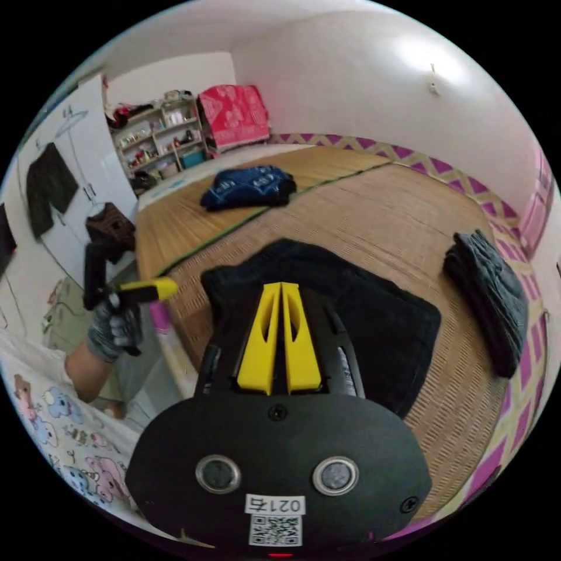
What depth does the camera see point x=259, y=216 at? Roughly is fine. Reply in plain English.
Point x=259, y=216 has a depth from the camera of 19 inches.

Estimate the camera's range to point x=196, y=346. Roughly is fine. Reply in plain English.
Relative to the camera, point x=196, y=346 sits at a depth of 10 inches.

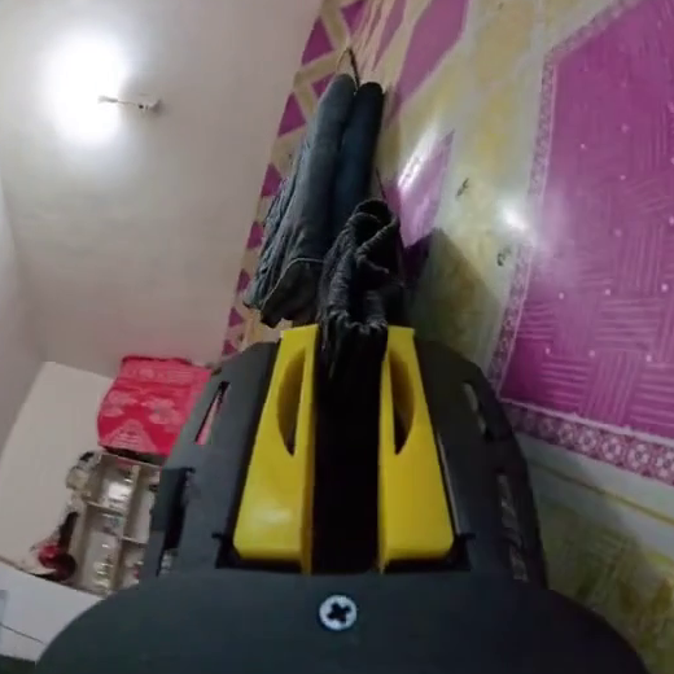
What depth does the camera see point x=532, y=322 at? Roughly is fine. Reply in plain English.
Point x=532, y=322 has a depth from the camera of 5 inches.

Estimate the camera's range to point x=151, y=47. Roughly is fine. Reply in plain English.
Relative to the camera, point x=151, y=47 sits at a depth of 52 inches.

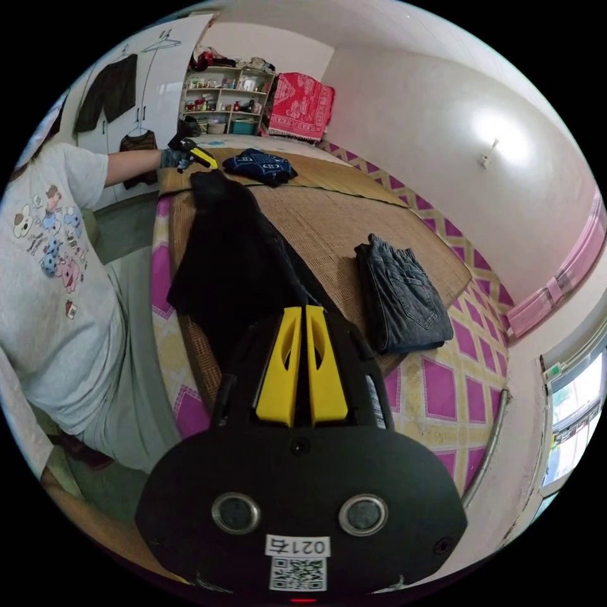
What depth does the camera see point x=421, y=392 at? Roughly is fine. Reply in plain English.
Point x=421, y=392 has a depth from the camera of 15 inches.

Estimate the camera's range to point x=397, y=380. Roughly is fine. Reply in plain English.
Relative to the camera, point x=397, y=380 sits at a depth of 15 inches.

